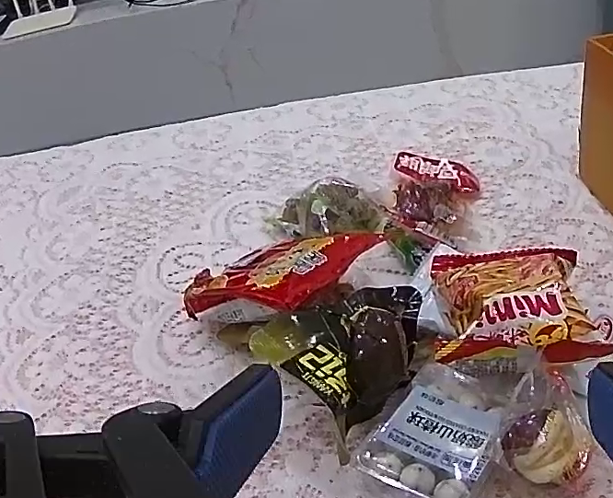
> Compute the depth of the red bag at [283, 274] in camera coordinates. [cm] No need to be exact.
36 centimeters.
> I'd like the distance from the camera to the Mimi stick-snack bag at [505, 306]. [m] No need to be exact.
0.31 meters.
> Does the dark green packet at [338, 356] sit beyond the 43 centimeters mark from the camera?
No.
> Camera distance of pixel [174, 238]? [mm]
504 millimeters.
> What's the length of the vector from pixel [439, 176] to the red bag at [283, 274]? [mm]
199 millimeters.
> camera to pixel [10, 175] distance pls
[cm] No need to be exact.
64 centimeters.
